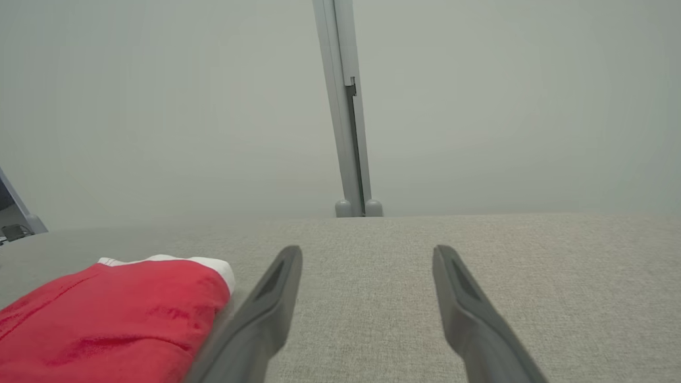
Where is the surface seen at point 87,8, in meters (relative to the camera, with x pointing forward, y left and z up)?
(0.701, 0.509, 0.369)

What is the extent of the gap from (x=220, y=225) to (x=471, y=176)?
0.50m

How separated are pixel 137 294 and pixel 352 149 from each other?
0.54 meters

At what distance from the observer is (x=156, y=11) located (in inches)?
26.67

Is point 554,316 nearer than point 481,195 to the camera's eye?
Yes

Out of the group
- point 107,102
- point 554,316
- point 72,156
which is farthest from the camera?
point 72,156

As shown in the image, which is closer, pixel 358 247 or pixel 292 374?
pixel 292 374

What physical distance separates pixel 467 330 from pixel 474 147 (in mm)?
641

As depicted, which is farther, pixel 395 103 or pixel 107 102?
pixel 107 102

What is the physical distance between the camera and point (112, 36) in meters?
0.72

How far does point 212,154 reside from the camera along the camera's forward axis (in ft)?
2.60

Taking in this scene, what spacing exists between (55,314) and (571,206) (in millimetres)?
821

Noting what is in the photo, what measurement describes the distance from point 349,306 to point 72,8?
0.85m

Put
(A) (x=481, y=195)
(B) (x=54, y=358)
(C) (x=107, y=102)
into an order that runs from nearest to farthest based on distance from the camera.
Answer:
(B) (x=54, y=358) < (A) (x=481, y=195) < (C) (x=107, y=102)

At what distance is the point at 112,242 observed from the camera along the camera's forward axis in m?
0.46

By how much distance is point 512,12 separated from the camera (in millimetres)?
548

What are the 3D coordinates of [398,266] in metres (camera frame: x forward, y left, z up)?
(0.309, -0.056, -0.073)

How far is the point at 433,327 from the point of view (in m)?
0.23

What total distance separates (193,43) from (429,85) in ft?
1.55

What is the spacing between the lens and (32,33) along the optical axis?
29.47 inches

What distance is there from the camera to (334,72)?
66.0 cm

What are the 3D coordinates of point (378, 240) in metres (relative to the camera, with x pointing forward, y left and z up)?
(0.365, -0.042, -0.056)

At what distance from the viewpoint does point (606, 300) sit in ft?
0.77
